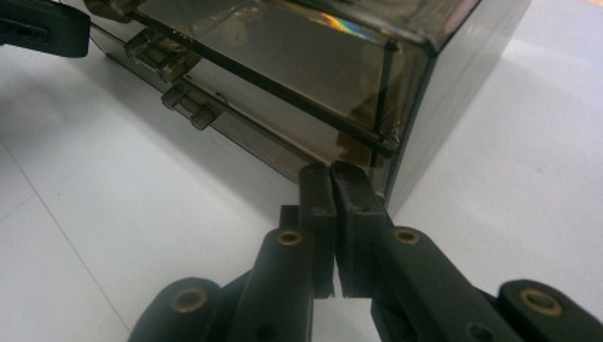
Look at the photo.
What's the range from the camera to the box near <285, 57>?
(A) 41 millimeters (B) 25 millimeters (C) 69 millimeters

(C)

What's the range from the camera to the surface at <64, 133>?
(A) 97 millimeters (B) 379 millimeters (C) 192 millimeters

(C)

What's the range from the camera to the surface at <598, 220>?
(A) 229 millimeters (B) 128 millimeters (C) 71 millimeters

(B)

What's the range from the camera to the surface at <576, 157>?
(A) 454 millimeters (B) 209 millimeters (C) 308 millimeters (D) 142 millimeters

(D)

